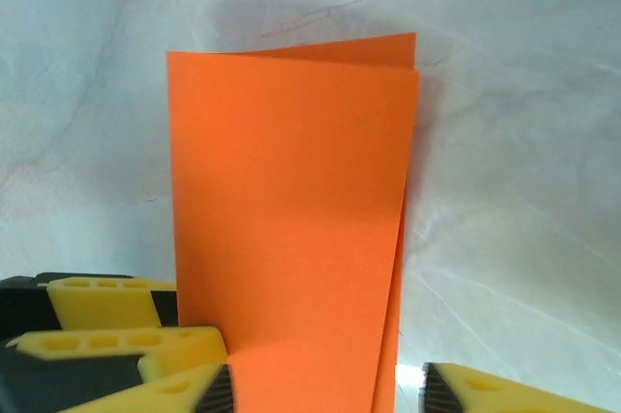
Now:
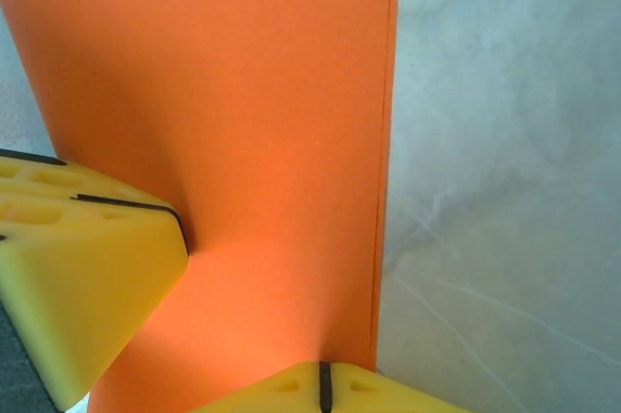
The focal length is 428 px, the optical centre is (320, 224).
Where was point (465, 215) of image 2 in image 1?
[442, 230]
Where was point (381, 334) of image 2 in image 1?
[400, 307]
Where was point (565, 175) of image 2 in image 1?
[488, 206]
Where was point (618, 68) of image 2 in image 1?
[503, 156]
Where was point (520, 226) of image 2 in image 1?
[470, 234]
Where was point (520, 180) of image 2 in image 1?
[467, 210]
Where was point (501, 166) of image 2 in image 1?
[457, 203]
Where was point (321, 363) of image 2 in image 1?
on the gripper
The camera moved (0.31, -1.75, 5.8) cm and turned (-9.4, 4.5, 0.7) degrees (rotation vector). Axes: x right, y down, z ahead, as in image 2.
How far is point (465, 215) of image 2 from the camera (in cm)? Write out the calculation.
In image 1: (442, 230)
Lens distortion: small
With the camera's turn undone = (442, 230) rotated by (9.4, -4.5, -0.7) degrees = (407, 159)
Shift in x = 407 − 465 = -58 px
Pixels from centre = 407 − 320 = 87 px
Depth = (focal length × move right − pixels from centre × move ahead) / shift = (428 × 0.31 − 87 × 5.8) / (-58) = (132.68 − 504.6) / (-58) = -371.92 / (-58) = 6.4 cm
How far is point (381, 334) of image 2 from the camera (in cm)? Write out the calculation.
In image 1: (400, 307)
Lens distortion: small
With the camera's turn undone = (400, 307) rotated by (9.4, -4.5, -0.7) degrees = (365, 234)
Shift in y = 234 − 334 = -100 px
Pixels from centre = 234 − 224 = 10 px
Depth = (focal length × move down − pixels from centre × move ahead) / shift = (428 × (-1.75) − 10 × 5.8) / (-100) = (-749 − 58) / (-100) = -807 / (-100) = 8.1 cm
